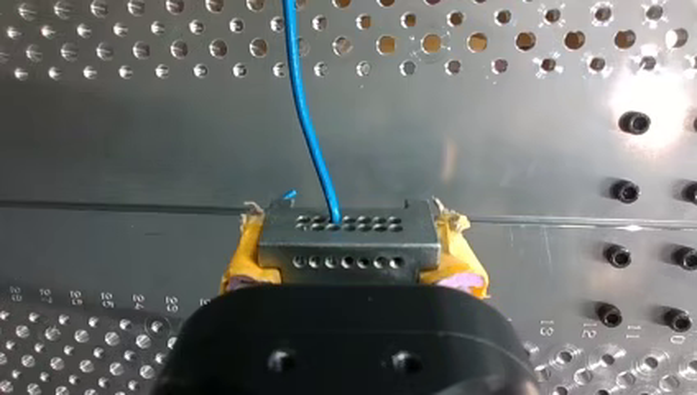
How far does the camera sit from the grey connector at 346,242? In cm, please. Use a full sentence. From where the picture was taken, the grey connector at 346,242 is about 11.8 cm away.
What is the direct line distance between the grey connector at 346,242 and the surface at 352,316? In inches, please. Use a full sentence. A straight line from the grey connector at 346,242 to the surface at 352,316 would be 1.5 in long.
